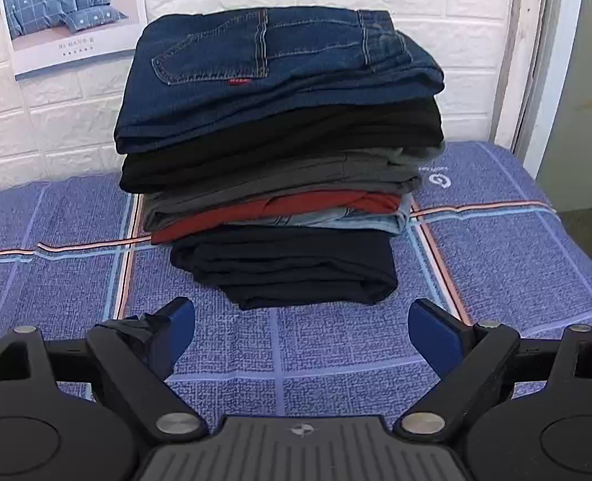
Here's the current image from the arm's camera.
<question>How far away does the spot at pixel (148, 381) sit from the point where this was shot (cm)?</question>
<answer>about 7.0 centimeters</answer>
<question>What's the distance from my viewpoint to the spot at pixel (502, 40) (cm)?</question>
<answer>about 42.7 centimeters</answer>
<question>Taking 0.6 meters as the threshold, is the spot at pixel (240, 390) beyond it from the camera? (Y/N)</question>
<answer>N</answer>
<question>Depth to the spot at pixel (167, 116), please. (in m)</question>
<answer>about 0.281 meters</answer>
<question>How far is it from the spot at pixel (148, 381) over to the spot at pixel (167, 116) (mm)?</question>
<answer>about 250 millimeters</answer>
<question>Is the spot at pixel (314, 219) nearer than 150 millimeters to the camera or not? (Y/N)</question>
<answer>N</answer>
